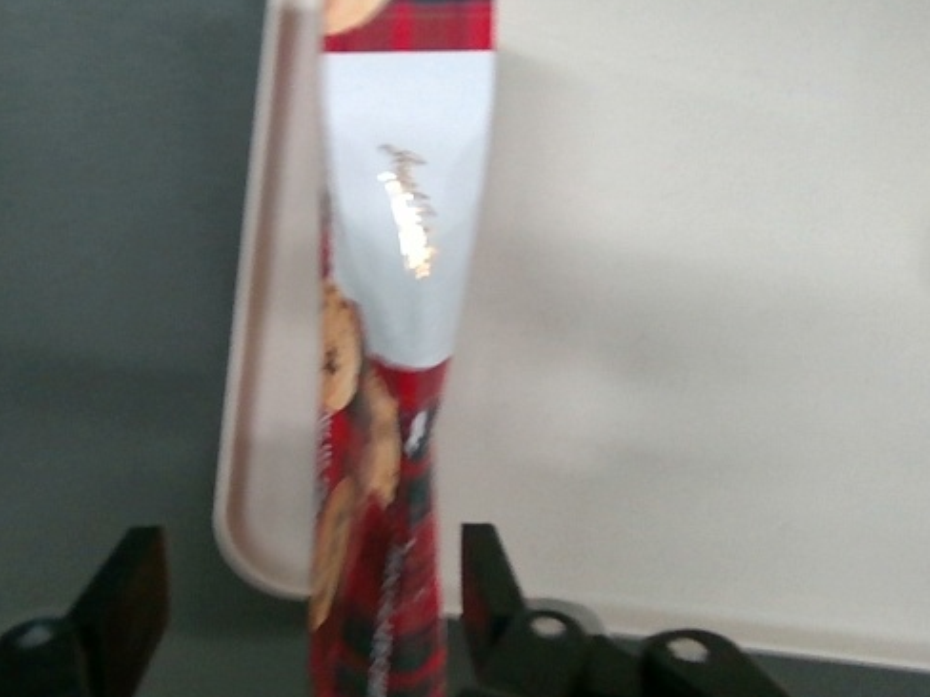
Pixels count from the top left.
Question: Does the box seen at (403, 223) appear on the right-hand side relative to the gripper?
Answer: yep

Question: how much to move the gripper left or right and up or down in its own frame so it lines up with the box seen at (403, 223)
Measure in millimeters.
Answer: 22 right; 70 up

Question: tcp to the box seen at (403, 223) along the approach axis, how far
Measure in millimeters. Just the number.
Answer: 17

